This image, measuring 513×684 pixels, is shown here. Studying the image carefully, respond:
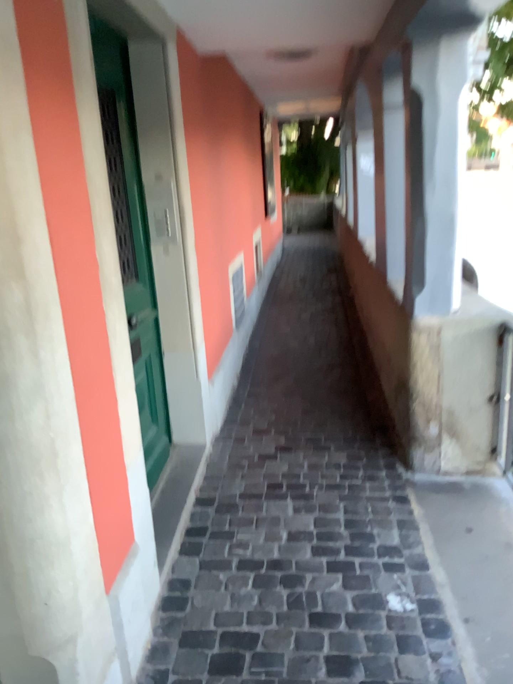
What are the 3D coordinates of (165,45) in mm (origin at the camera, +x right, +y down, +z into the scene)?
(-404, -1302, 2547)

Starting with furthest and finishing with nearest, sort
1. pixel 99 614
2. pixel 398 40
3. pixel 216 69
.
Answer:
pixel 216 69 > pixel 398 40 > pixel 99 614

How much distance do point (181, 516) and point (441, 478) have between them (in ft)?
3.95

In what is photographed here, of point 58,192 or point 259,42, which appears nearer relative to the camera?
point 58,192

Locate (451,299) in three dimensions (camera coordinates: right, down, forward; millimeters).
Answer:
(870, -156, 2508)

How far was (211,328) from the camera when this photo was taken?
3473 millimetres

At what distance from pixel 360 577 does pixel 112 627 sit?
0.90 metres

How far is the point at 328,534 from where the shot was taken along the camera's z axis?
2.24m

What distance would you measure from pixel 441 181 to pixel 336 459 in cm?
140

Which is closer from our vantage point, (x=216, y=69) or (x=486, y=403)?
(x=486, y=403)

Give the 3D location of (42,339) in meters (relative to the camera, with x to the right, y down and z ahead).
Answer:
(-0.45, 0.01, 1.20)

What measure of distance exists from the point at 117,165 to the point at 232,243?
2117mm

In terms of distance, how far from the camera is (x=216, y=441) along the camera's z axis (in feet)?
10.2

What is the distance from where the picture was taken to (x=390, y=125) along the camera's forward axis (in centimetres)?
315

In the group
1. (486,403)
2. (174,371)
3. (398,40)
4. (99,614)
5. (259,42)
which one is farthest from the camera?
(259,42)

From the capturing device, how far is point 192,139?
9.53ft

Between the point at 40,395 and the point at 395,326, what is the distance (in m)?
2.22

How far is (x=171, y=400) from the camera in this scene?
108 inches

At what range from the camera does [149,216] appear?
8.67 feet

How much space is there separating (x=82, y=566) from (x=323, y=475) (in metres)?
1.53

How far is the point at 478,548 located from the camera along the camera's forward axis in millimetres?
2139

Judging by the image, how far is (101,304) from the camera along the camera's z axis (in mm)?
1570

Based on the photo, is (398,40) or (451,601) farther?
(398,40)
